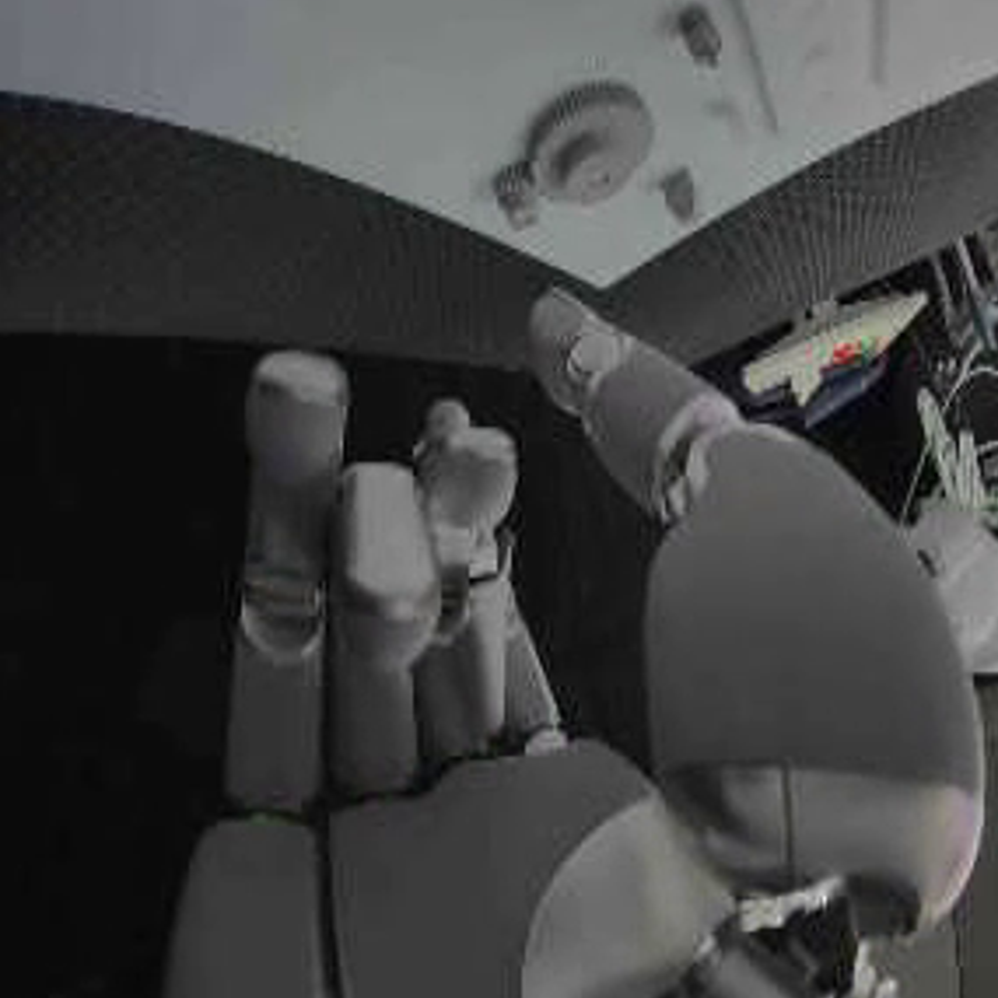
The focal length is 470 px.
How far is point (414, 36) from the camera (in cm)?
12.8
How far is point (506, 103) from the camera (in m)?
0.170
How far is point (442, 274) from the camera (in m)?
0.286
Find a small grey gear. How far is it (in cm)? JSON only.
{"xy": [590, 141], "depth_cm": 18.7}
